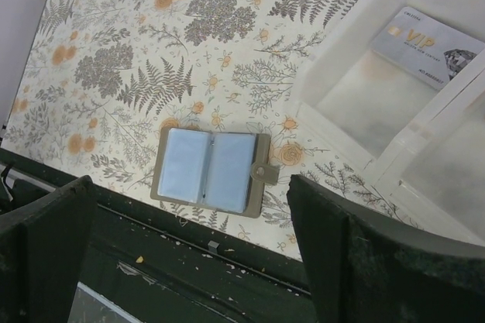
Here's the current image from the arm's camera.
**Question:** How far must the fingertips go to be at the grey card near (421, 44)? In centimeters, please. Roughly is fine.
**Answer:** 32 cm

